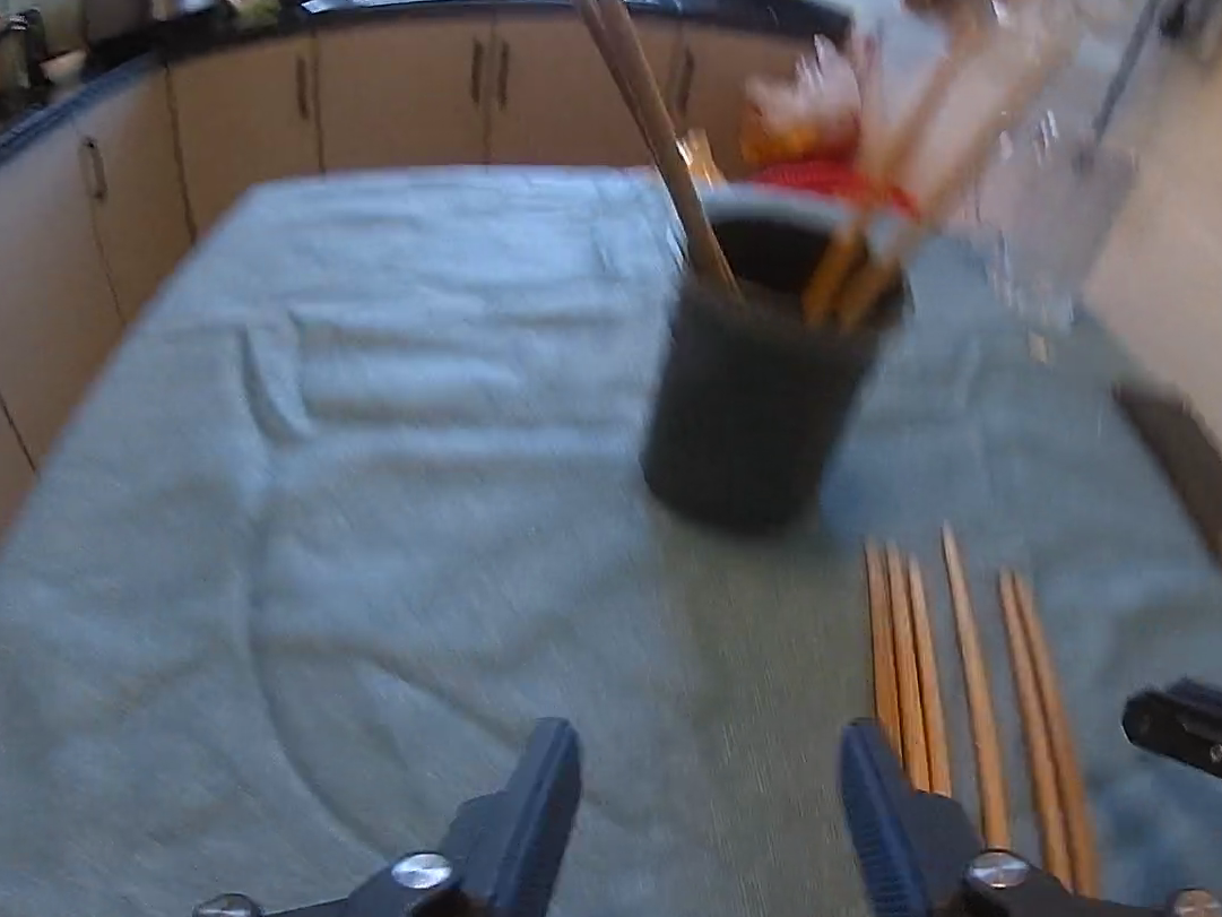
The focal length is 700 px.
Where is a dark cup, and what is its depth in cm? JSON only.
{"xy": [757, 392], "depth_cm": 21.6}
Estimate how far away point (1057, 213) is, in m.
0.428
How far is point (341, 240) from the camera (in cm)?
36.5
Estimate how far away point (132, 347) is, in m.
0.270
